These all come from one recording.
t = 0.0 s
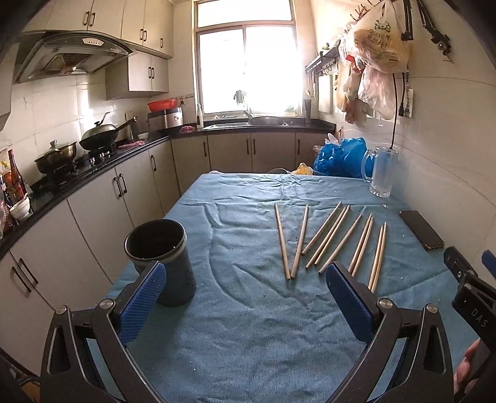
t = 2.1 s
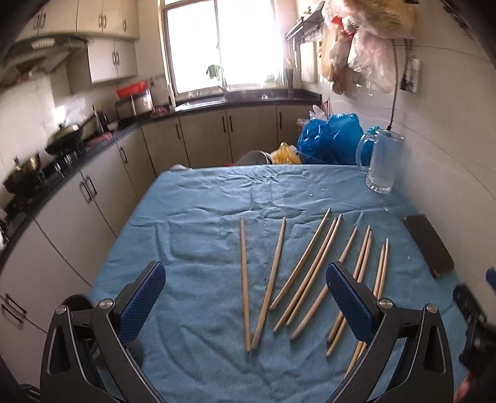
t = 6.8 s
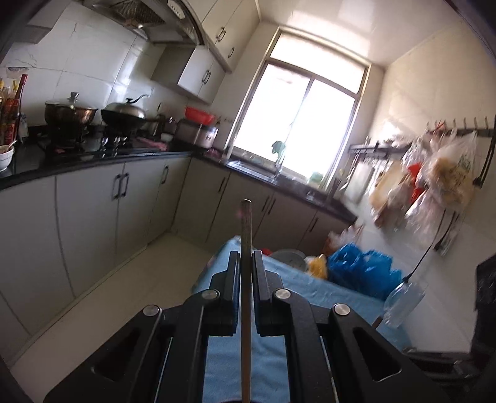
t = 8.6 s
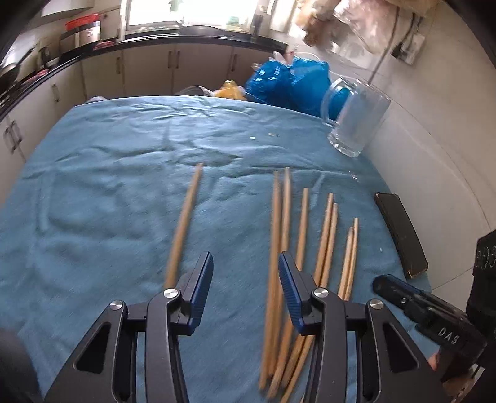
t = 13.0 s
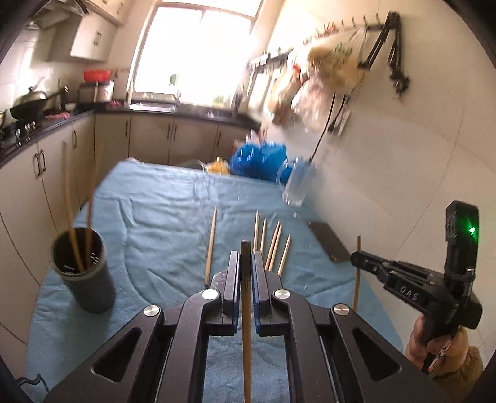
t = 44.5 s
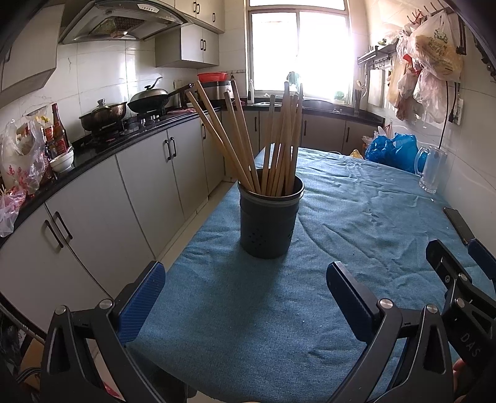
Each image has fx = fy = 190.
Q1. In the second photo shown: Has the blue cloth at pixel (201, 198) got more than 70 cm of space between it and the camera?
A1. no

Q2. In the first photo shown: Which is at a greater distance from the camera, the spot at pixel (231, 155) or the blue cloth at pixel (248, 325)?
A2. the spot at pixel (231, 155)

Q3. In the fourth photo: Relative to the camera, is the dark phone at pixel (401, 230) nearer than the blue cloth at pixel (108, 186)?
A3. no

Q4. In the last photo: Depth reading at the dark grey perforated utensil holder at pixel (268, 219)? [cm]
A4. approximately 21.7 cm

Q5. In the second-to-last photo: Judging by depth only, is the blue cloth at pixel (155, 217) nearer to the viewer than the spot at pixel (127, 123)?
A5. yes

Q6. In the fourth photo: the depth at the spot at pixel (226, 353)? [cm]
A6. approximately 11.6 cm

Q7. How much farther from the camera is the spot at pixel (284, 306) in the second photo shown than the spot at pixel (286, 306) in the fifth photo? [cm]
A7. 15.4 cm

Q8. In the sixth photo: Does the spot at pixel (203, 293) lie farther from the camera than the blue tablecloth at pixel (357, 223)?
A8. no

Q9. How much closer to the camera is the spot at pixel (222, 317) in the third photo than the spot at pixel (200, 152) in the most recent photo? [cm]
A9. 132.5 cm

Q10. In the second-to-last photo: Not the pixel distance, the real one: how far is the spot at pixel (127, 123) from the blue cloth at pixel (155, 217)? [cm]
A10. approximately 129.5 cm

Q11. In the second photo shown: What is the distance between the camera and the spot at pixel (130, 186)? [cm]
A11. approximately 119.8 cm

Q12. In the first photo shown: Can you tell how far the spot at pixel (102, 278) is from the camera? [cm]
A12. approximately 77.0 cm

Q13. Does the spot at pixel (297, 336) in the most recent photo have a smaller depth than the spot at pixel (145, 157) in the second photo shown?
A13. yes

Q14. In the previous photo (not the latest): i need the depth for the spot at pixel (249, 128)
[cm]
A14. approximately 149.8 cm

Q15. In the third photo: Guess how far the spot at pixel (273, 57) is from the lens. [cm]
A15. approximately 168.6 cm

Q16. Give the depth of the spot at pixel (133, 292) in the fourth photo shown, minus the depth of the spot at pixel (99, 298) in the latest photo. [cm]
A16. -50.2 cm

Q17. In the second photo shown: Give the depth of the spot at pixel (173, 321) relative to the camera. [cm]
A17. approximately 21.1 cm

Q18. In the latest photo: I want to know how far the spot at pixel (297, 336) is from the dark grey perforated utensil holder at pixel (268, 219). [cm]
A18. approximately 13.7 cm

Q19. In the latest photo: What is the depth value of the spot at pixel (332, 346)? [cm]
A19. approximately 14.5 cm

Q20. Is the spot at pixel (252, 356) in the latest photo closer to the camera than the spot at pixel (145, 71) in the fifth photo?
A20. yes

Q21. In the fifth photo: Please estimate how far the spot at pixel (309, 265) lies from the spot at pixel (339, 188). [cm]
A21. approximately 41.5 cm

